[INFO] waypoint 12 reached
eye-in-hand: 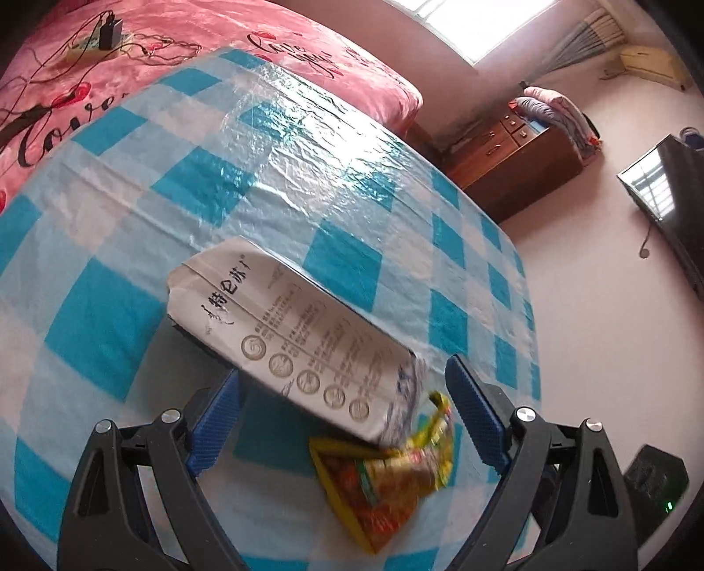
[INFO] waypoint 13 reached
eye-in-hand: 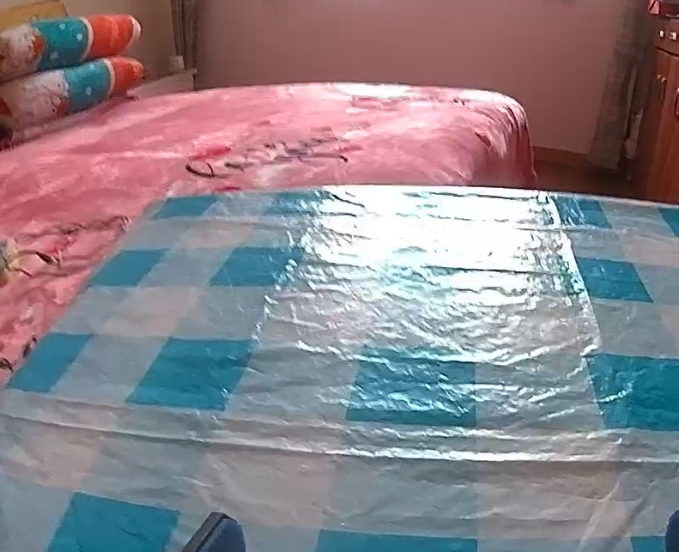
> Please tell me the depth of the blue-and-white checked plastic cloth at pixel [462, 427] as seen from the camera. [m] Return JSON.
{"value_m": 0.212}
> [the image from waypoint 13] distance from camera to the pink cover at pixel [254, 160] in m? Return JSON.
{"value_m": 0.898}
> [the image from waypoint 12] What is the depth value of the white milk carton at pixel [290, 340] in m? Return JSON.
{"value_m": 0.115}
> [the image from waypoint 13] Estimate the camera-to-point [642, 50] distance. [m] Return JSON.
{"value_m": 1.924}
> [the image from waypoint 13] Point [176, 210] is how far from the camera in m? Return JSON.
{"value_m": 0.472}
